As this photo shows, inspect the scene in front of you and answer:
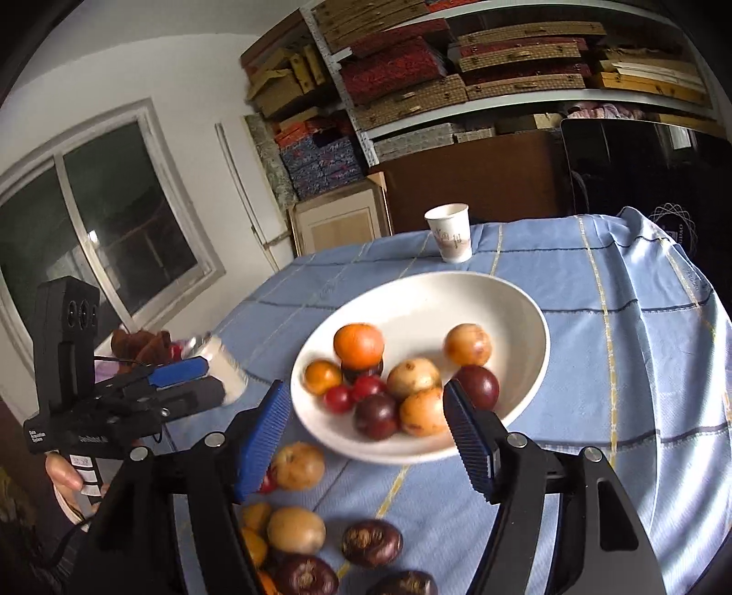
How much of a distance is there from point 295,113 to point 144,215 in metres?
1.122

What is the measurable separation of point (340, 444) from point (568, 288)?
1.032 ft

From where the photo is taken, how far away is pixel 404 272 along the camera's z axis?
0.482 meters

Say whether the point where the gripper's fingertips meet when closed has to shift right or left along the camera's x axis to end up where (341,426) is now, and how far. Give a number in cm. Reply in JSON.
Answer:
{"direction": "left", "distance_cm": 2.5}

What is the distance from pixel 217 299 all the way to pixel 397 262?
1.182 meters

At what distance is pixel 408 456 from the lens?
166 millimetres

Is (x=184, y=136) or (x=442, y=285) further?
(x=184, y=136)

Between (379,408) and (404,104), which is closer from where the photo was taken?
(379,408)

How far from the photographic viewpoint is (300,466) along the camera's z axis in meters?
0.191

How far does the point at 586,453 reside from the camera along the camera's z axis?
0.062m

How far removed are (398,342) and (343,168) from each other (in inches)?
54.80

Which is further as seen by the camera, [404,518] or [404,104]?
[404,104]

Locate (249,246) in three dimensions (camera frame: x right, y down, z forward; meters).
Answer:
(-0.678, -0.374, 1.477)

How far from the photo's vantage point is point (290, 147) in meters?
1.479

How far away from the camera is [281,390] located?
0.107 m

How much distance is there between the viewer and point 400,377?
8.70 inches

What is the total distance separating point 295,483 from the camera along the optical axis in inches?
7.28

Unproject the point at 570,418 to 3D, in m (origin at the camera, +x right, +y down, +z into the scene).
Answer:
(0.159, 0.083, 0.167)

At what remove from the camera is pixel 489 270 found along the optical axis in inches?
15.37

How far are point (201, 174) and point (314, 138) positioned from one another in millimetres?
681

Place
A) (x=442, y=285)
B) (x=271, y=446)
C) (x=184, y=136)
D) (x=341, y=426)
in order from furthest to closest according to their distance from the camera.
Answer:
(x=184, y=136)
(x=442, y=285)
(x=341, y=426)
(x=271, y=446)

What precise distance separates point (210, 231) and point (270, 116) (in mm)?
828

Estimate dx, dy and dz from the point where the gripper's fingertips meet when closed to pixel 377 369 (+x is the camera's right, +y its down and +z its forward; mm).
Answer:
(7, 18, 132)

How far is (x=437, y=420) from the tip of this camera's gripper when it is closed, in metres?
0.082

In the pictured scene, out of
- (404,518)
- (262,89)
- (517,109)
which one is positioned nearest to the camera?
(404,518)

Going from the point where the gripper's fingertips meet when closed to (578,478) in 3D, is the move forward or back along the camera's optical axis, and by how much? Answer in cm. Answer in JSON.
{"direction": "back", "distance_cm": 7.4}

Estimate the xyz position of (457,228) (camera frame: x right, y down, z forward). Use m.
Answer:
(0.137, -0.128, 0.406)
